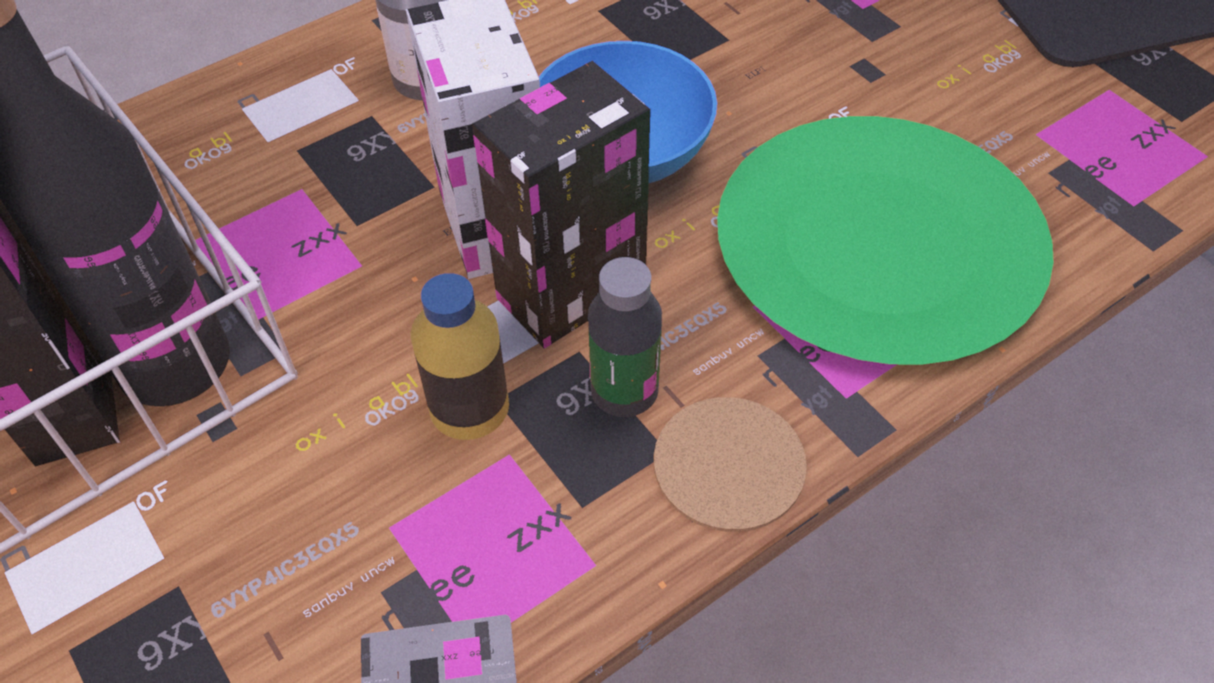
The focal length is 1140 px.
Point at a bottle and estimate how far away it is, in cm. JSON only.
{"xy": [460, 359], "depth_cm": 66.3}
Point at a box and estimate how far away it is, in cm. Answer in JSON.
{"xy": [563, 195], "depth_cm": 67.2}
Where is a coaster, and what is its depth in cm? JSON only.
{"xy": [729, 464], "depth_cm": 71.3}
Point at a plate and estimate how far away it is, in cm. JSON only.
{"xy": [885, 240], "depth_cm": 82.2}
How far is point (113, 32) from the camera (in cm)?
230.1
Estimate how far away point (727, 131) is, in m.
0.897
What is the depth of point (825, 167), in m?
0.862
